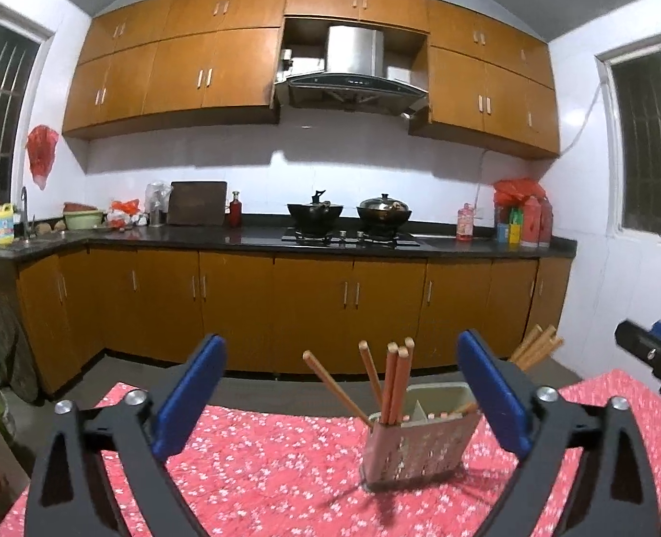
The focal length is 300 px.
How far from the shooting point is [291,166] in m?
1.83

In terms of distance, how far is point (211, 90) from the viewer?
1.34 metres

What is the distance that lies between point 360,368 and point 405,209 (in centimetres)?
91.4

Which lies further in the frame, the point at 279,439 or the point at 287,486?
the point at 279,439

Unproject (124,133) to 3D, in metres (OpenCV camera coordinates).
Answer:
(-1.553, -0.968, 1.640)

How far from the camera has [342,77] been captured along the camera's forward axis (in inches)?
51.48

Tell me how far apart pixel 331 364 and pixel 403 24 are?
2.06m

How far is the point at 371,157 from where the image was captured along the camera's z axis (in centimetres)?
185.5

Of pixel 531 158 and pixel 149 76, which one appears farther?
pixel 531 158

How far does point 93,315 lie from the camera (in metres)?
1.33

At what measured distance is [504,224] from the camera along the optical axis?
1.85 m

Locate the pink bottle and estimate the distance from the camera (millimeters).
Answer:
[464, 222], 1892 millimeters

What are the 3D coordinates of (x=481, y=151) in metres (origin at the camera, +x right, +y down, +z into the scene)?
(1.137, -0.870, 1.893)

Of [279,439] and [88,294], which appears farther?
[88,294]

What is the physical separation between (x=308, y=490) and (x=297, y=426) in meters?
0.13

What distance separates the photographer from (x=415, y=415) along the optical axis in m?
0.33

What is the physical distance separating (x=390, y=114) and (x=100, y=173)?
7.337ft

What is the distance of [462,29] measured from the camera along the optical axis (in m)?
1.33

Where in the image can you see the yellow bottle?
(5,224)
